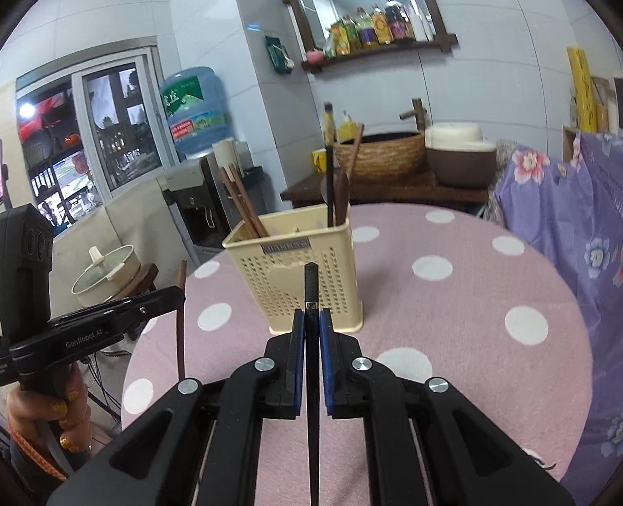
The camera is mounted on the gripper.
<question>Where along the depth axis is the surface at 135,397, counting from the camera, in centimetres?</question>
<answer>26.7 cm</answer>
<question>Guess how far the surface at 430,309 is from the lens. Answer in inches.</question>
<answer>12.3 in</answer>
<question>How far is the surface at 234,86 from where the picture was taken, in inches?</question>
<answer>34.8 in</answer>
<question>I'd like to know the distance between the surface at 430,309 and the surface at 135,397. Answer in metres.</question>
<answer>0.469 m</answer>
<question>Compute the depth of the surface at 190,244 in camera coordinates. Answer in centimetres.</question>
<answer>119.3 cm</answer>
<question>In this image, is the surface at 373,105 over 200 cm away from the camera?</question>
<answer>no</answer>
